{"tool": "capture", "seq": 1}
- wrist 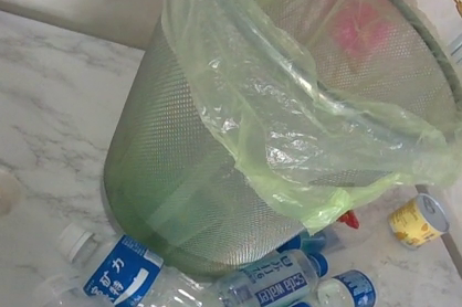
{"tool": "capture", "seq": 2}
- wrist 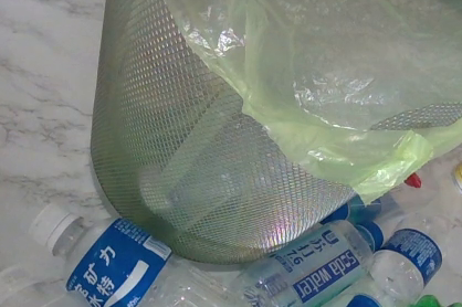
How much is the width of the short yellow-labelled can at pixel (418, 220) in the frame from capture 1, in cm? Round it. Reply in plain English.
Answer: Edge to edge, the short yellow-labelled can at pixel (418, 220) in the frame from capture 1 spans 9 centimeters.
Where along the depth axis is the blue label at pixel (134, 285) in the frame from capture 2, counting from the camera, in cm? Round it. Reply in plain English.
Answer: The blue label at pixel (134, 285) in the frame from capture 2 is at a depth of 28 centimeters.
